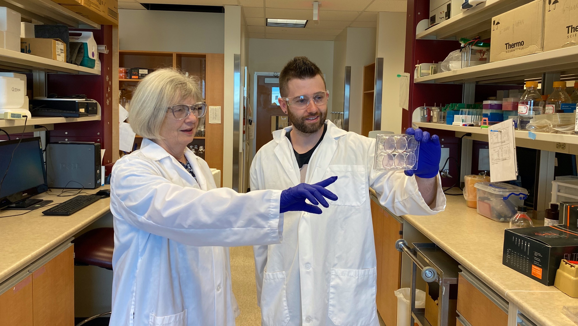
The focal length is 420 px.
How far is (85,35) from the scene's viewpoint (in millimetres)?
3059

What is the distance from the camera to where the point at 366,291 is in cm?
163

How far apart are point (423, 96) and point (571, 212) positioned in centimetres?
167

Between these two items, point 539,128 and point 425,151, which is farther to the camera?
point 539,128

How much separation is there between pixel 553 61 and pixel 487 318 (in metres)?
1.13

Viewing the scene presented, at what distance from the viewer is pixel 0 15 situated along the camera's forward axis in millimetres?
2191

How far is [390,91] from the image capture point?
5109mm

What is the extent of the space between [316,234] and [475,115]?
1325 millimetres

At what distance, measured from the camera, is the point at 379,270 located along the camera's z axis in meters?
2.89

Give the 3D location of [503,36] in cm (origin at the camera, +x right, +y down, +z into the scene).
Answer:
(99, -58, 195)

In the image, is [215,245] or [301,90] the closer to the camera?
[215,245]

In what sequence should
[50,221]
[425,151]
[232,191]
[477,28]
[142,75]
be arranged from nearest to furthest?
[232,191], [425,151], [50,221], [477,28], [142,75]

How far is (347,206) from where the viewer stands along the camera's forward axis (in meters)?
1.64

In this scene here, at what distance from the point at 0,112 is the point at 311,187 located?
202 centimetres

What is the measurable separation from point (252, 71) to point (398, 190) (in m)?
6.13

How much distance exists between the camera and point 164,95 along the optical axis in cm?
141

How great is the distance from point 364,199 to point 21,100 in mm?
2035

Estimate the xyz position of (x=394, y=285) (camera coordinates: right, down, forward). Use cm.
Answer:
(64, 74, 255)

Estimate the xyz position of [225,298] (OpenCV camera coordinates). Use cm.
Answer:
(-23, 49, 152)

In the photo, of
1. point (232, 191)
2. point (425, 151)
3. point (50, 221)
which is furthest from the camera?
point (50, 221)

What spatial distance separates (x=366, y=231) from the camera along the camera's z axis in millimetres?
1633

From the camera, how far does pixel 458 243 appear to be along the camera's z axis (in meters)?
1.83

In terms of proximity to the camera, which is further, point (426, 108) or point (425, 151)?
point (426, 108)
